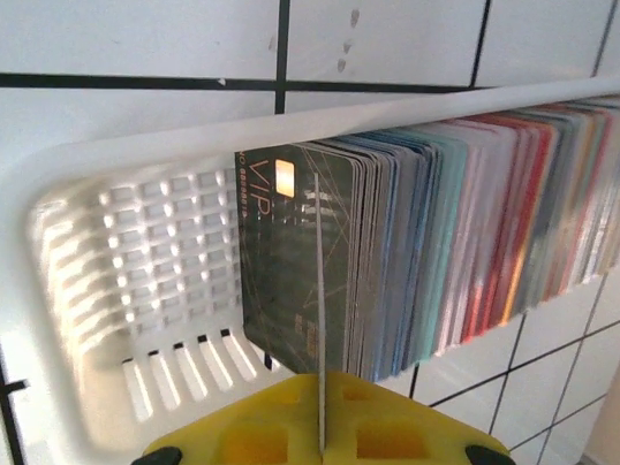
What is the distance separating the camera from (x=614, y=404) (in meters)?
0.496

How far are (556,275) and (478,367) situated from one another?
132mm

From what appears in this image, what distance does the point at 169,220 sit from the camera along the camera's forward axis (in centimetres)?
15.6

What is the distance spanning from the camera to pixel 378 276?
0.456 ft

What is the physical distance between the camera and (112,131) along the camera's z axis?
0.456 ft

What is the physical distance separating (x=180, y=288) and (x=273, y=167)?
0.197 ft

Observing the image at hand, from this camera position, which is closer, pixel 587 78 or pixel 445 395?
pixel 587 78

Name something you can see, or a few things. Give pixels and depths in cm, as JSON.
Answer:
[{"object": "white tray", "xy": [113, 248], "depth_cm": 15.2}]

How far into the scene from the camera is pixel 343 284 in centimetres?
13.3

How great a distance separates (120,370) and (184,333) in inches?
1.05

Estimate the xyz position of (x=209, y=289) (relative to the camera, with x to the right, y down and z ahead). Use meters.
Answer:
(-0.039, 0.022, 0.174)

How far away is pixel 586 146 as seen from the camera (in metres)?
0.175

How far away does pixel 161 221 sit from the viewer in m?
0.155

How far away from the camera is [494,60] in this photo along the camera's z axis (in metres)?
0.212

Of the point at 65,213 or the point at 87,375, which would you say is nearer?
the point at 65,213

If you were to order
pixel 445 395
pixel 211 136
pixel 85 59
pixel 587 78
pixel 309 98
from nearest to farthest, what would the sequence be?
pixel 85 59 → pixel 211 136 → pixel 309 98 → pixel 587 78 → pixel 445 395

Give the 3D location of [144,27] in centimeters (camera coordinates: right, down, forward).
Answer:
(-4.9, -6.1, 13.3)

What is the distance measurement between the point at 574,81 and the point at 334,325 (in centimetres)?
20.4
